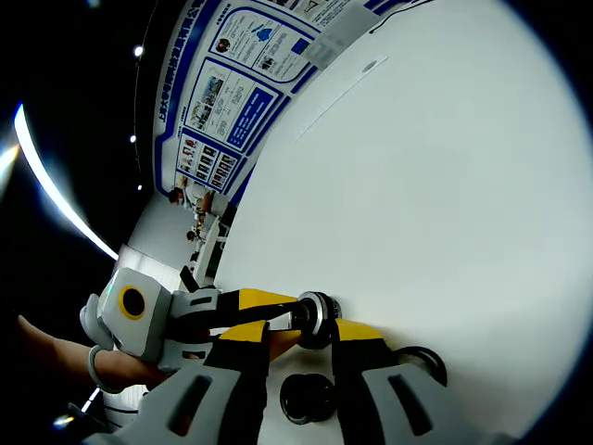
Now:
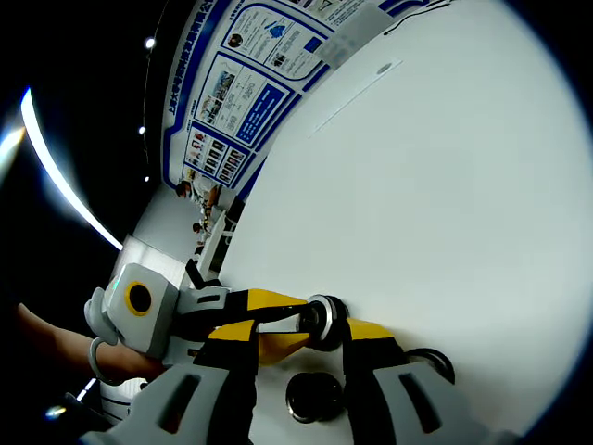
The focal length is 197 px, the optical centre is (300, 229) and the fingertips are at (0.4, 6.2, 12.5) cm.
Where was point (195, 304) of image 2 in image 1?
[188, 307]
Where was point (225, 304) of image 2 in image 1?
[217, 305]
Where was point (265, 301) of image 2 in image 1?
[256, 300]
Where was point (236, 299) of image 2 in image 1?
[228, 300]
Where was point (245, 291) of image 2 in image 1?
[236, 291]
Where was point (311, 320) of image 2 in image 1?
[302, 317]
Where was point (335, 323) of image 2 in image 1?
[324, 322]
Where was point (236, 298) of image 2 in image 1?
[228, 299]
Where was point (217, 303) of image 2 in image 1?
[209, 304]
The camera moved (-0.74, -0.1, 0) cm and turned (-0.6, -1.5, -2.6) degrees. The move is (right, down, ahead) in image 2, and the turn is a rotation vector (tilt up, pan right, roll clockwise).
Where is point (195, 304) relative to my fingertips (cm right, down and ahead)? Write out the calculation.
Match in image 1: (188, 307)
Lens distortion: too large to triangulate
Estimated depth ≈ 15.1 cm
Right of the camera ≈ -9.6 cm
Down from the camera ≈ 6.8 cm
From the fingertips = (right, down, depth) - fingertips = (-9.6, 6.8, 15.1) - (0.4, 6.2, 12.5) = (-10.0, 0.6, 2.6) cm
Between the fingers? no
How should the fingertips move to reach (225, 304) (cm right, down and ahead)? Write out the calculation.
Match in image 1: (217, 305)
Lens distortion: too large to triangulate
Estimated depth ≈ 14.9 cm
Right of the camera ≈ -6.3 cm
Down from the camera ≈ 6.4 cm
From the fingertips = (right, down, depth) - fingertips = (-6.3, 6.4, 14.9) - (0.4, 6.2, 12.5) = (-6.7, 0.2, 2.4) cm
Between the fingers? no
